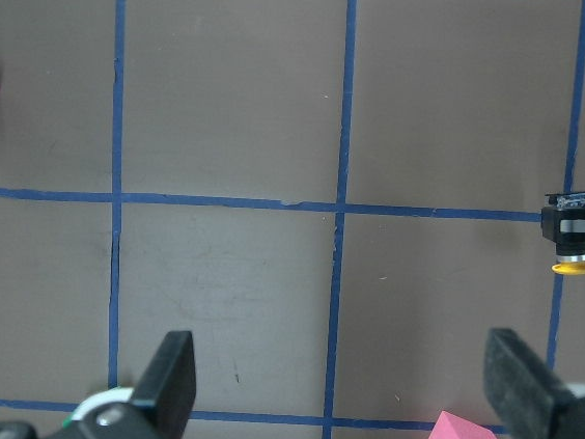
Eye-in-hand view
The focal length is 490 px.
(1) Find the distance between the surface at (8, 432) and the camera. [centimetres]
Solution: 9.4 centimetres
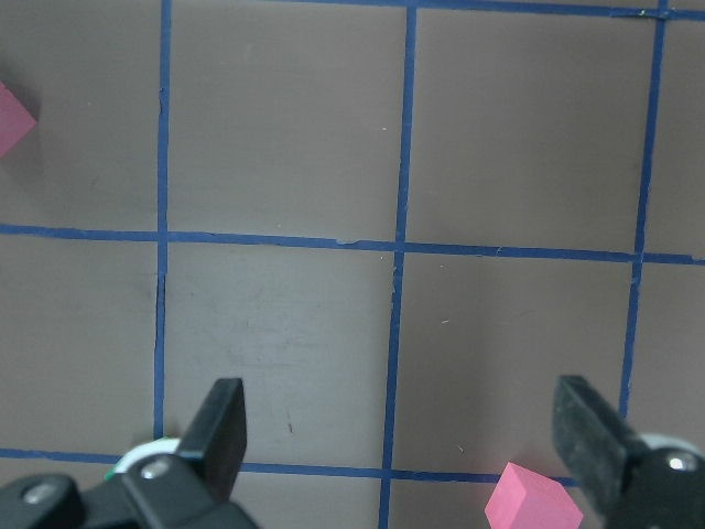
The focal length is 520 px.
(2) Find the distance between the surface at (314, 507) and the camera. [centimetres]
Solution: 53.7 centimetres
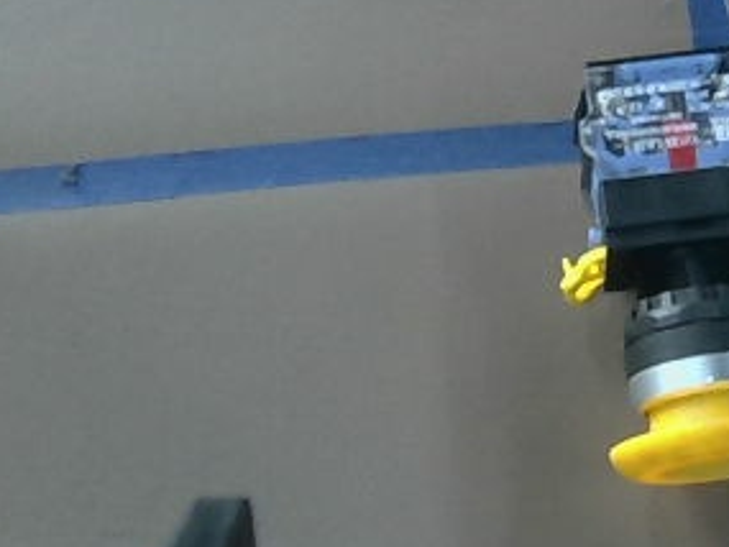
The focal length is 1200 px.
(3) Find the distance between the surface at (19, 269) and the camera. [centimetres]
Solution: 25.9 centimetres
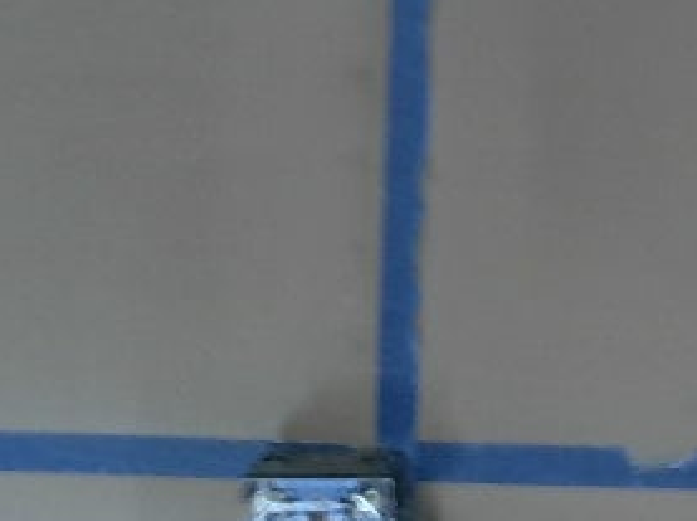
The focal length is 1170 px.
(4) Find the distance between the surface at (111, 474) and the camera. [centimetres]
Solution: 28.1 centimetres
